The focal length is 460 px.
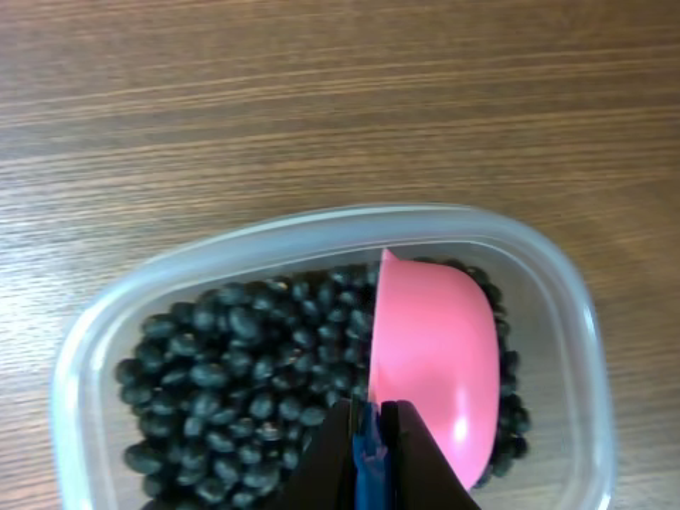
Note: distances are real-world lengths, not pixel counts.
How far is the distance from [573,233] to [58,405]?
20.6 centimetres

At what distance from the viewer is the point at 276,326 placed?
163 millimetres

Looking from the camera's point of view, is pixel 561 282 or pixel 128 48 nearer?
pixel 561 282

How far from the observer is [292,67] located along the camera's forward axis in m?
0.21

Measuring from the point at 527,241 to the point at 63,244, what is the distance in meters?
0.19

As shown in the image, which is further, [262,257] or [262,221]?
[262,221]

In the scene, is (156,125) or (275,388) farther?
(156,125)

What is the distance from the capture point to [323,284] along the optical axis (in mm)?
165

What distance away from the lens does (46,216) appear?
0.676 ft

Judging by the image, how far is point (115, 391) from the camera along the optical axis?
0.490 feet

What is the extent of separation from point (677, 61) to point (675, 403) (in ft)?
0.53

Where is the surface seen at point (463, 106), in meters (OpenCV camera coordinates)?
(0.057, -0.068, 0.206)

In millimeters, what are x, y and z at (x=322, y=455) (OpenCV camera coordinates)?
(-2, 30, 69)

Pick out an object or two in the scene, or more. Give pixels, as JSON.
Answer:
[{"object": "pink scoop", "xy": [429, 360]}]

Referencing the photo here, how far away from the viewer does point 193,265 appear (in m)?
0.13

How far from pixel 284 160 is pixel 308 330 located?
82 millimetres

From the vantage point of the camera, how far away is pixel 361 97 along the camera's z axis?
20.6cm

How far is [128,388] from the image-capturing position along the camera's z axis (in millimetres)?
152
